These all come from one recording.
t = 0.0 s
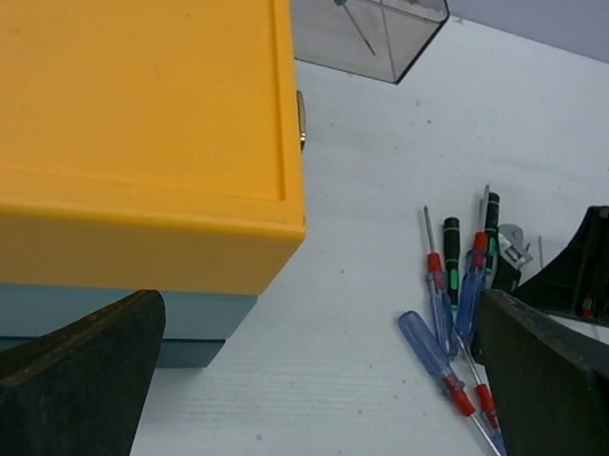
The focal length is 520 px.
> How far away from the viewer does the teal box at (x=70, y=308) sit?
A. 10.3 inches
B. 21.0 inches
A
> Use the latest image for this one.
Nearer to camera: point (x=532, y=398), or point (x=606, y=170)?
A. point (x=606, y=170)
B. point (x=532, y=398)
B
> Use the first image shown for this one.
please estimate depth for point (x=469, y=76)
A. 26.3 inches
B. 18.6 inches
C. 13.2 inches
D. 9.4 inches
A
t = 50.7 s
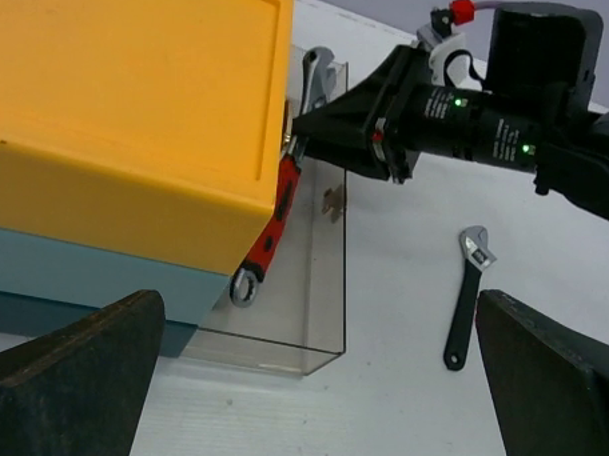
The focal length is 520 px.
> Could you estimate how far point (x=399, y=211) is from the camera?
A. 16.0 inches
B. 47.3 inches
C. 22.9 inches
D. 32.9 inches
C
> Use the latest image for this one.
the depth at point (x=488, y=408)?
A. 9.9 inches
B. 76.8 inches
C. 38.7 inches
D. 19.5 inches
D
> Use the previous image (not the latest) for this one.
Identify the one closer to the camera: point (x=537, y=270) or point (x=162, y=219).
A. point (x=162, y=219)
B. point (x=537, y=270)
A
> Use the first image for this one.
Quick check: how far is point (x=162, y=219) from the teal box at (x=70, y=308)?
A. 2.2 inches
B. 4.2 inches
B
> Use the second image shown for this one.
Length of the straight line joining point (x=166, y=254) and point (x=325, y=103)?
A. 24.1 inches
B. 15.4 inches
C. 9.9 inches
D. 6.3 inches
C
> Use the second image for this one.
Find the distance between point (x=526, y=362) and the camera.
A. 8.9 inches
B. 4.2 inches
B
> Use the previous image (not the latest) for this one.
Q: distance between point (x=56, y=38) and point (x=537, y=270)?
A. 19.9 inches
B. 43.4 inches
A
